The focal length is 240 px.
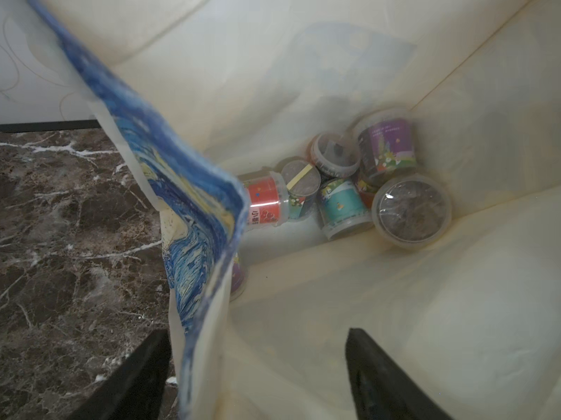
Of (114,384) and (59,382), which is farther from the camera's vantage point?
(59,382)

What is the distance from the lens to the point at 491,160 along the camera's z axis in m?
0.22

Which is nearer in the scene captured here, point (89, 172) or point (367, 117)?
point (367, 117)

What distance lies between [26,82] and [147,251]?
0.33m

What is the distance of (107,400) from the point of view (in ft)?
0.18

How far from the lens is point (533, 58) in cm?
17.7

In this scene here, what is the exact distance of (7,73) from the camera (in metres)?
0.31

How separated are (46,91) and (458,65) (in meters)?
0.56

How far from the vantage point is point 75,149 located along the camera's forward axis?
35.4 cm

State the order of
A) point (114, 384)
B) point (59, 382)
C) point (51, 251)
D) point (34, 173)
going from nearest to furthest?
point (114, 384) → point (59, 382) → point (51, 251) → point (34, 173)

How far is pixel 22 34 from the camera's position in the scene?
280 mm

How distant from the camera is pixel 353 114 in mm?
303

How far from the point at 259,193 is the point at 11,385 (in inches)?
13.40

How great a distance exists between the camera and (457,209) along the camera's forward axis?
0.897 ft

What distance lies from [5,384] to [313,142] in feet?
1.48

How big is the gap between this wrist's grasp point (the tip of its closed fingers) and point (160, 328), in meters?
0.24

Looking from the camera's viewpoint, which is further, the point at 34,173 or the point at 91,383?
the point at 34,173

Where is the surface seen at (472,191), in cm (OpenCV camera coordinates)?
(18.5, -1.7, 24.9)

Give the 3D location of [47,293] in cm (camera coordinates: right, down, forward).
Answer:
(-29.6, 10.0, 26.9)

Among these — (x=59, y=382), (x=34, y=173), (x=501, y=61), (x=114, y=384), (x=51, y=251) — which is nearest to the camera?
(x=114, y=384)

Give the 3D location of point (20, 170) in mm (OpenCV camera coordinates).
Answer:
(-404, -58, 324)

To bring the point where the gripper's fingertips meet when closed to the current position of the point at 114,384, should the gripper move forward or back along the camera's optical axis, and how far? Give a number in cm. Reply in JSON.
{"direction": "back", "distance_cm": 3.4}

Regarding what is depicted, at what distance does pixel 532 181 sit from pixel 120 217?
444 millimetres

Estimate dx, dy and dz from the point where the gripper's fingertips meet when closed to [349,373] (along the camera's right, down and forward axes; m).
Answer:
(0.037, 0.011, 0.002)

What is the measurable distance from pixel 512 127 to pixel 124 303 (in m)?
0.42

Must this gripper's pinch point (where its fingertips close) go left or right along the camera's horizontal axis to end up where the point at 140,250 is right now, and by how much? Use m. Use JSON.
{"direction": "left", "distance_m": 0.186}

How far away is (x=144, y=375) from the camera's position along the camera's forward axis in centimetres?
7.0
